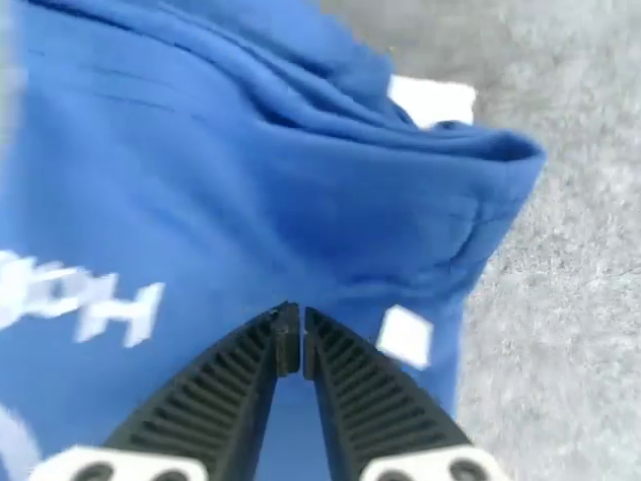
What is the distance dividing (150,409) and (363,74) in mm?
127

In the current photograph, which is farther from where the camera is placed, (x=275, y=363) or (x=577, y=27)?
(x=577, y=27)

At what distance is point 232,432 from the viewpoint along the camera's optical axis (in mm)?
86

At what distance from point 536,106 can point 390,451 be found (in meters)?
0.159

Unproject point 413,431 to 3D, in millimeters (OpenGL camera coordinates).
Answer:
(17, -36, -86)

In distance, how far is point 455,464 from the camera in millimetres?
74

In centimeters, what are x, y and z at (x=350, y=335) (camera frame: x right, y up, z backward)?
(0.8, -2.5, -11.9)

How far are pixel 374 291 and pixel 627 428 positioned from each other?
6.22 inches

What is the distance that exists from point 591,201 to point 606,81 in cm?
5.0

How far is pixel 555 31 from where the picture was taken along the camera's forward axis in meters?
0.184

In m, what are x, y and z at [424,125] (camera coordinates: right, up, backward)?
(0.038, 0.042, -0.165)

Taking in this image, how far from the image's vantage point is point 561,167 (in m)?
0.192

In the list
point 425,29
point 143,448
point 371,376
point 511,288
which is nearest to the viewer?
point 143,448

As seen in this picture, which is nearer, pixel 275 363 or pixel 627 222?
pixel 275 363

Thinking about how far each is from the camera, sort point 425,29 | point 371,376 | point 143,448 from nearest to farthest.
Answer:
point 143,448 → point 371,376 → point 425,29

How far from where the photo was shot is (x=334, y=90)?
159 mm

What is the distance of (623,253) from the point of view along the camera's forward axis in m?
0.204

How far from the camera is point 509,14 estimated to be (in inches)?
7.04

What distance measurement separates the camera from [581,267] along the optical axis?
20.1 cm

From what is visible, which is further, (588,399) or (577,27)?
(588,399)

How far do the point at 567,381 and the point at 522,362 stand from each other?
2.6 cm

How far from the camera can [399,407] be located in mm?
92

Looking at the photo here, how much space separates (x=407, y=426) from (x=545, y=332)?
0.142 m
